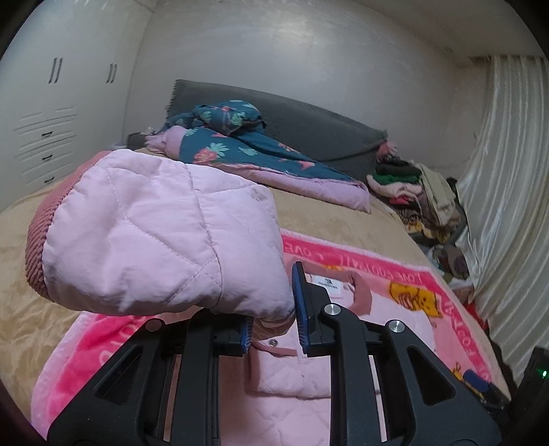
Please tell me the depth of the spot at pixel <345, 80> as seen from the camera.
A) 175 centimetres B) 88 centimetres
Answer: A
From where this photo was taken, how far away is the spot at pixel <278, 342>?
A) 29 centimetres B) 19 centimetres C) 12 centimetres D) 8 centimetres
Answer: A
depth check: the spot at pixel <353, 191> vs the spot at pixel <424, 224>, which is farther
A) the spot at pixel <424, 224> B) the spot at pixel <353, 191>
Answer: A
What is the depth value of the spot at pixel <377, 284>?
A) 109 centimetres B) 29 centimetres C) 56 centimetres
Answer: C
How far into the scene is the spot at pixel <290, 125>, counting from the camera?
A) 178 centimetres B) 87 centimetres
Answer: A
